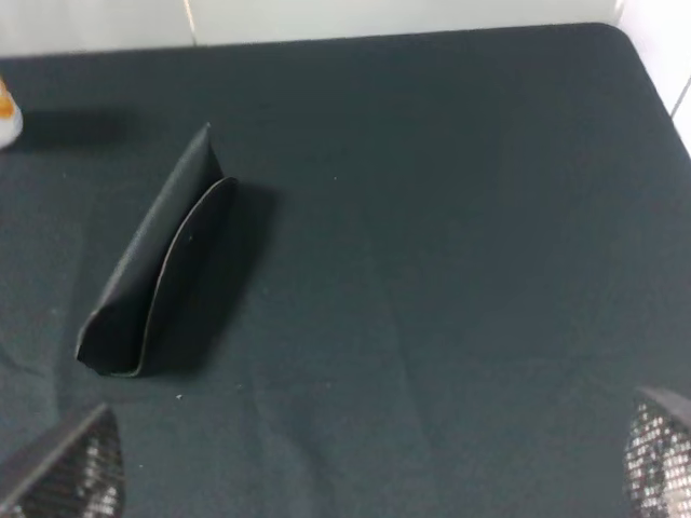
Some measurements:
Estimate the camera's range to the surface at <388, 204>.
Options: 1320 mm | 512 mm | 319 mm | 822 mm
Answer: 512 mm
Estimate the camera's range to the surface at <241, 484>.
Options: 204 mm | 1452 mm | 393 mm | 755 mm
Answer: 393 mm
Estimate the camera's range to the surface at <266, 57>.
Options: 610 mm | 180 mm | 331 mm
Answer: 610 mm
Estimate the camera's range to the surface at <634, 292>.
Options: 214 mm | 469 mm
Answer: 469 mm
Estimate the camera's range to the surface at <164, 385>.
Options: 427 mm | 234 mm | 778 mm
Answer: 427 mm
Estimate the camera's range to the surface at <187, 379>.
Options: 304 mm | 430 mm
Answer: 430 mm
